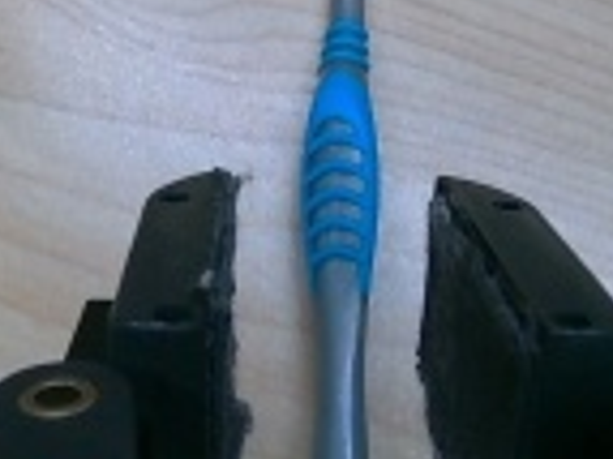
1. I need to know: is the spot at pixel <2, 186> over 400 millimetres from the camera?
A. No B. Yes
A
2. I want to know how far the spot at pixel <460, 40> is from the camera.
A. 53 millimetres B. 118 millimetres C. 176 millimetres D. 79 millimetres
C
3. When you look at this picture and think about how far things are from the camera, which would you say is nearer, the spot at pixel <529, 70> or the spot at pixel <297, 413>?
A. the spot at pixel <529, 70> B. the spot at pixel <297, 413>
B
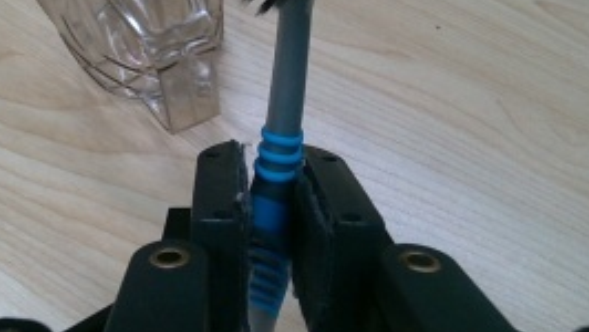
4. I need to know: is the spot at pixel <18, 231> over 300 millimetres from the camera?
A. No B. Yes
A
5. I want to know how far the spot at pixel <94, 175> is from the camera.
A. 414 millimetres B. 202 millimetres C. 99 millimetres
B
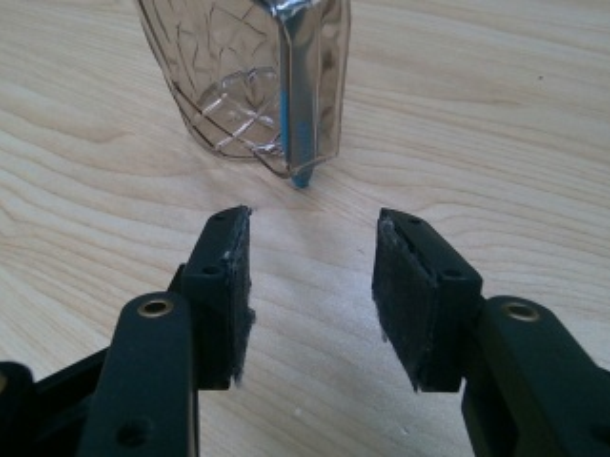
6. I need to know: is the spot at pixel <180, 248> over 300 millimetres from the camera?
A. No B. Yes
A
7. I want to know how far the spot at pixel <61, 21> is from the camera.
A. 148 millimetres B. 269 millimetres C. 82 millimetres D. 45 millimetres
B
